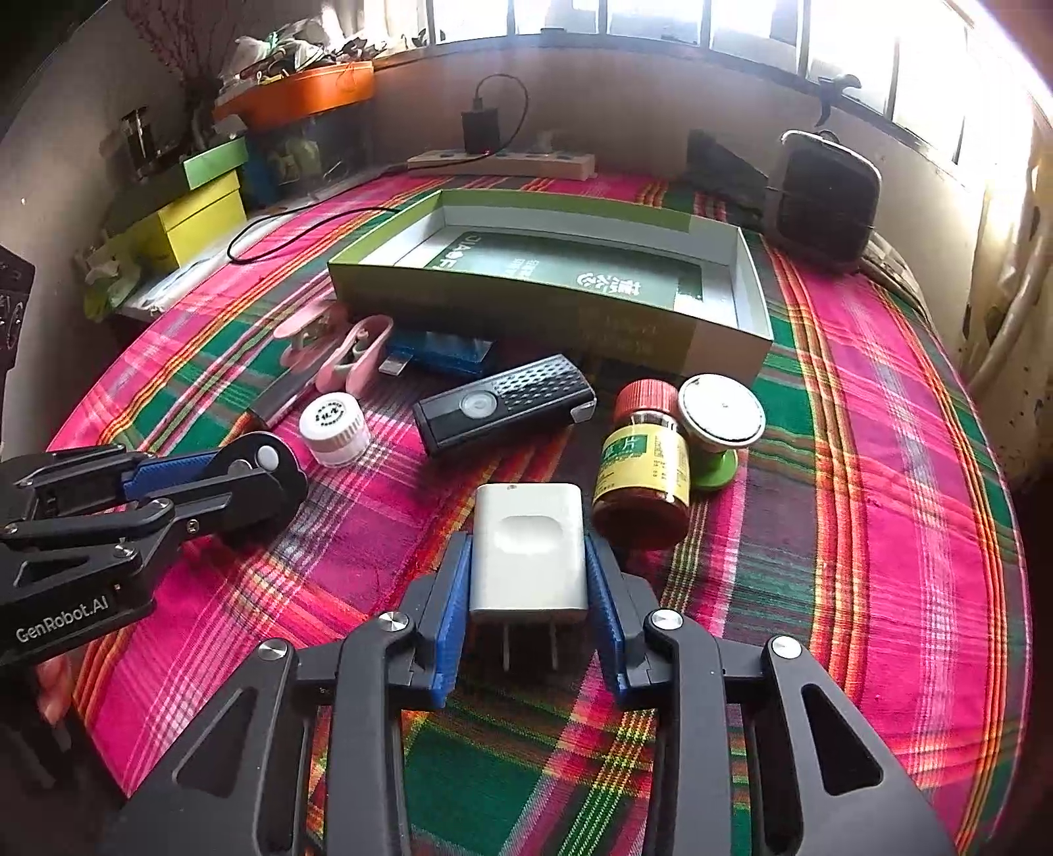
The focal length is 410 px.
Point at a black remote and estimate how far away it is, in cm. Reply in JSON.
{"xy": [507, 402], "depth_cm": 14.4}
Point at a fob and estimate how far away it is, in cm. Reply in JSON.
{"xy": [260, 455], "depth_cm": 13.1}
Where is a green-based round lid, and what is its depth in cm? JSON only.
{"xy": [721, 412], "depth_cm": 12.8}
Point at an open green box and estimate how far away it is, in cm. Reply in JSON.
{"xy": [527, 297], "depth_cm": 17.9}
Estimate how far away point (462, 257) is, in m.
0.263
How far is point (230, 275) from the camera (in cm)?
30.1
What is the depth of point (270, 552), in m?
0.129
